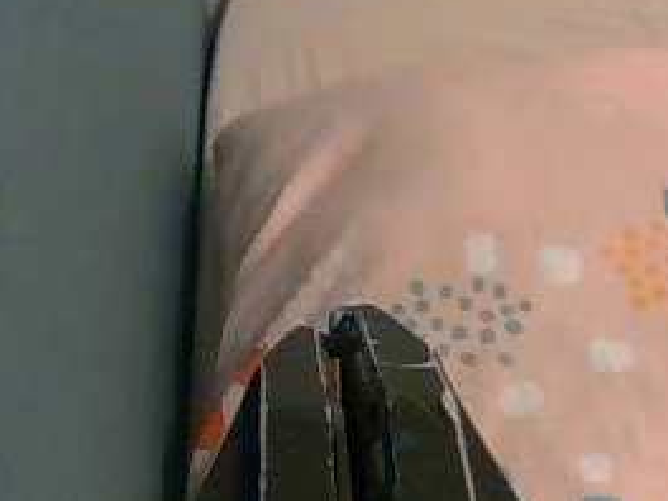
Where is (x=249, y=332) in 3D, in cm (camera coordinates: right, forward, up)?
(-4.0, 49.3, -3.9)

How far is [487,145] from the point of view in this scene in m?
0.516

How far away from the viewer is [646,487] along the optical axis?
378mm

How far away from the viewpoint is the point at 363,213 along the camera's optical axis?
19.52 inches

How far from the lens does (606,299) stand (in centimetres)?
43.4

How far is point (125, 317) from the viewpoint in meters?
0.437

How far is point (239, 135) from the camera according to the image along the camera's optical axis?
64.6cm

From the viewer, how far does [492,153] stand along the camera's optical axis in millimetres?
512

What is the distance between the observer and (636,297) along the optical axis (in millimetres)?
434

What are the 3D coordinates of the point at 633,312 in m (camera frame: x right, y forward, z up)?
(0.121, 0.429, -0.025)

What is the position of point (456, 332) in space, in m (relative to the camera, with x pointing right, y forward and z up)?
(0.050, 0.434, -0.034)

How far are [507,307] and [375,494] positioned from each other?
365 mm

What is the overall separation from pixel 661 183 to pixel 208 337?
244 millimetres

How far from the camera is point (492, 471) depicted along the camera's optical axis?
3.16 inches
